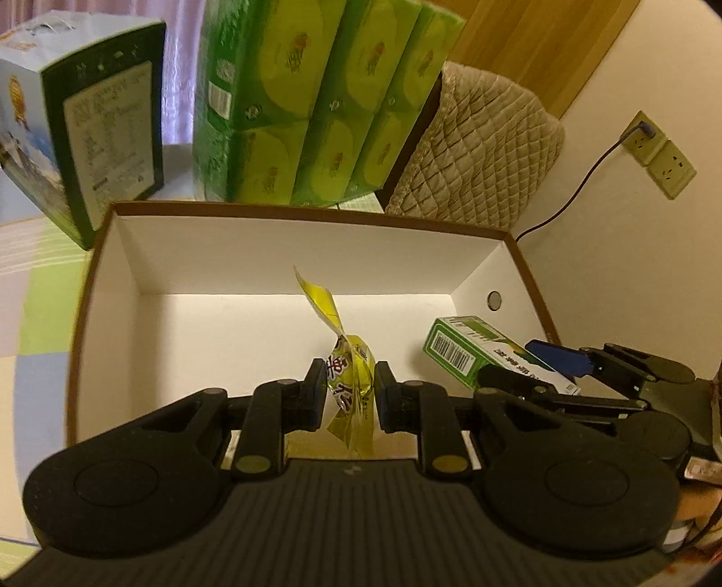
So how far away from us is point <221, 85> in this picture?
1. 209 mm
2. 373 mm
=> 1
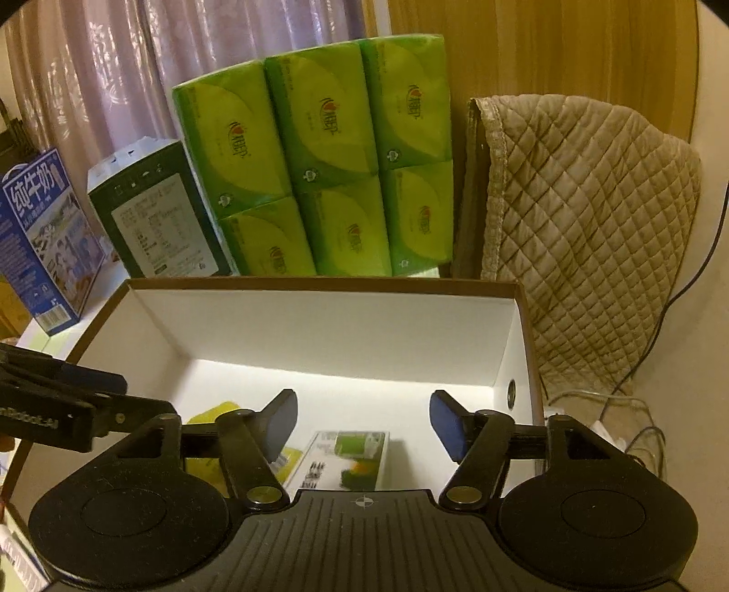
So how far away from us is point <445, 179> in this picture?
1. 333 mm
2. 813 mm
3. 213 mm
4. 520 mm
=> 1
